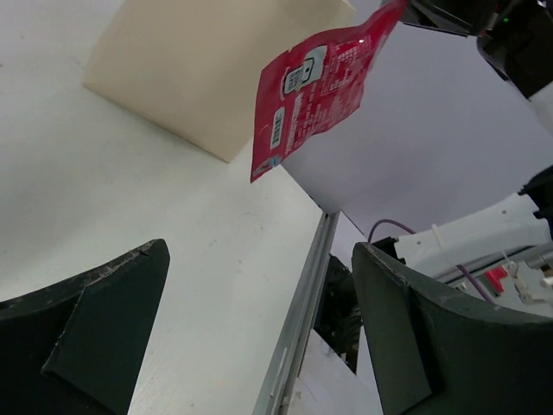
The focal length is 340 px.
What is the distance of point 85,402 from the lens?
0.285ft

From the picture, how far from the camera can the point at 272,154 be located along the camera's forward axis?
212 mm

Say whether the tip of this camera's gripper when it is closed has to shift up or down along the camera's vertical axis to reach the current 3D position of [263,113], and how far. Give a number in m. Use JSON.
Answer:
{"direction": "up", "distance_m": 0.068}

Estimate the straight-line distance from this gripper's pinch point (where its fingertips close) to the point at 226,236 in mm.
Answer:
358

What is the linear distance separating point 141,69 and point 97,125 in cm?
10.0

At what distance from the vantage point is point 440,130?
0.703 metres

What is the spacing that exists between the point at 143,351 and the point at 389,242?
19.31 inches

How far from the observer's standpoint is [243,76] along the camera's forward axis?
495mm

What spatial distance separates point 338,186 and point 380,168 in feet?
0.352

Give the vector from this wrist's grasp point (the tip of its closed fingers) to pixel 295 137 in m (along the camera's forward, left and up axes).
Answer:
(0.063, -0.021, 0.062)

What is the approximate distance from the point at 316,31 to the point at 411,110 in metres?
0.333

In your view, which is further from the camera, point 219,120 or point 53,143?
point 219,120

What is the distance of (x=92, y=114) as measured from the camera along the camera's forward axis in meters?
0.444

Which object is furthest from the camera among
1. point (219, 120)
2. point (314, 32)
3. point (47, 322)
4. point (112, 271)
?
point (219, 120)

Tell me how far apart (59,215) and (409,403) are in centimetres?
35.7

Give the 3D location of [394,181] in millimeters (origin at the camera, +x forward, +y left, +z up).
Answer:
(783, -288, 69)

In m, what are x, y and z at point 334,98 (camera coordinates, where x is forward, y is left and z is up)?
(0.209, -0.040, 0.069)

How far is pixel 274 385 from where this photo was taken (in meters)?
0.414

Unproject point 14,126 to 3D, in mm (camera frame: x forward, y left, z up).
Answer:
(357, 272, 89)

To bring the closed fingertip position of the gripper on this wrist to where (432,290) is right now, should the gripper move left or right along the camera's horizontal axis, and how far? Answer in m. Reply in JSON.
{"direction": "right", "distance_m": 0.048}

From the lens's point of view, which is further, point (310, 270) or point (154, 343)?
point (310, 270)

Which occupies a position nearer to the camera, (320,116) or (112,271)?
(112,271)

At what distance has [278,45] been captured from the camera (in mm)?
468

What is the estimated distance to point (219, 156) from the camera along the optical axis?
60.1 cm

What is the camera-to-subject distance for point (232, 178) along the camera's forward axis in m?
0.596

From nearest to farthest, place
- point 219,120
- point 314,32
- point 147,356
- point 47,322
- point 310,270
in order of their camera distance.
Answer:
1. point 47,322
2. point 147,356
3. point 314,32
4. point 219,120
5. point 310,270

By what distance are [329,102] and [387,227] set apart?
69.9cm
